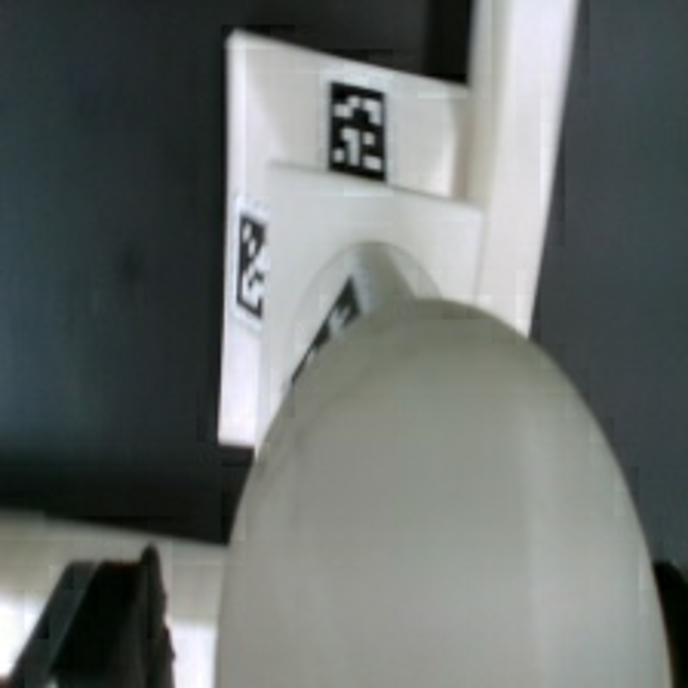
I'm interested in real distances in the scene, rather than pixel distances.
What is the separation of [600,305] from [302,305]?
5.67 inches

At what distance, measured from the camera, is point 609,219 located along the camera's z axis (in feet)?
0.65

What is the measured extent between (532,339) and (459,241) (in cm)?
9.4

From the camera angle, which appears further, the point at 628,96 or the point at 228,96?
the point at 628,96

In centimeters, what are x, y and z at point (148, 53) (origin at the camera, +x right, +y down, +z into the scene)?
(-6.9, -5.5, 16.8)

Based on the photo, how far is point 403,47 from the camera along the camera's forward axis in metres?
0.18

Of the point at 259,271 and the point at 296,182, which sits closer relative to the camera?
the point at 296,182

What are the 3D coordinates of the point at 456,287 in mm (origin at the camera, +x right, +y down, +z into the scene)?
(28, -8, 129)

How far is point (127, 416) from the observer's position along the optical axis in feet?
0.63

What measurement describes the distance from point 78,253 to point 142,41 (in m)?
0.05

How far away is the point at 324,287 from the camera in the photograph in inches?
4.64

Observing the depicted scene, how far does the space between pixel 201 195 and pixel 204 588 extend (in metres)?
0.08

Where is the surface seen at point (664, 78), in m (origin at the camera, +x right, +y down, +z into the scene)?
(0.124, -0.057, 0.190)

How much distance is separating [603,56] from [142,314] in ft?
0.60

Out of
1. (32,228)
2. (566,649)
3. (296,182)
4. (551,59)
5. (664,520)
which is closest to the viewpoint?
(566,649)

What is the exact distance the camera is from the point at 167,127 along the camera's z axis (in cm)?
17.3

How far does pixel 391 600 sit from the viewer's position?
6.2 cm

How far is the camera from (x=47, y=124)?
6.63 inches

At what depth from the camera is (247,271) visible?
0.17 m

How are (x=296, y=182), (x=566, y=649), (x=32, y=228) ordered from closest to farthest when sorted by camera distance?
1. (x=566, y=649)
2. (x=296, y=182)
3. (x=32, y=228)

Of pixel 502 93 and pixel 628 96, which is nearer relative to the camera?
pixel 502 93

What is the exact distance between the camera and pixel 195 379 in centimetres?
19.1

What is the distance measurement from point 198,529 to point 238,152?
0.09 meters
